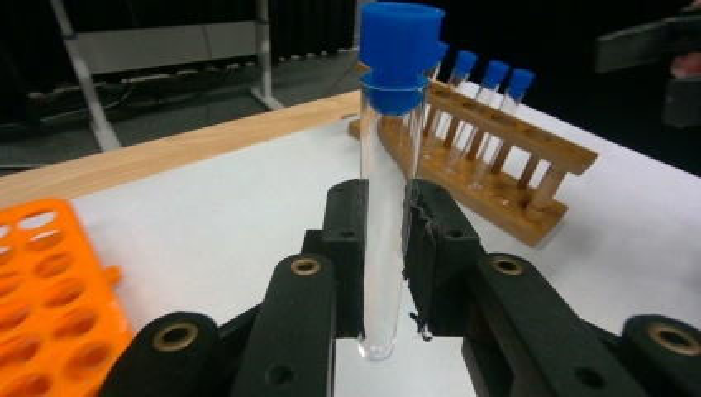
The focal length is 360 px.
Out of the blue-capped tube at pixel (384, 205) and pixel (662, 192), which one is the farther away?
pixel (662, 192)
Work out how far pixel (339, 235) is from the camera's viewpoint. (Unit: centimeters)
7.8 cm
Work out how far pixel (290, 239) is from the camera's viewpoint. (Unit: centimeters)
29.0 cm
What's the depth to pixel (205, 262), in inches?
10.3 in
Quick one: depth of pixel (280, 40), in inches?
89.6 in
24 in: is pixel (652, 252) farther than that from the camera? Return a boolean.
false
